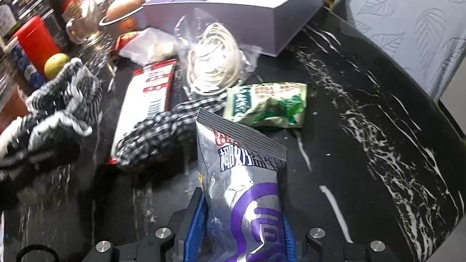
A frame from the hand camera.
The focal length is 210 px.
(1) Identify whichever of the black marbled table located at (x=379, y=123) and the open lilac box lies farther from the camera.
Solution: The open lilac box, by depth.
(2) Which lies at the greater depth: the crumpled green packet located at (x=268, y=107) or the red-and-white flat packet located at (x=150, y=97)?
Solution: The red-and-white flat packet, I'd say.
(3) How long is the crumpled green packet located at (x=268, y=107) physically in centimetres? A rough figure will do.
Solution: It comes to about 6 centimeters.
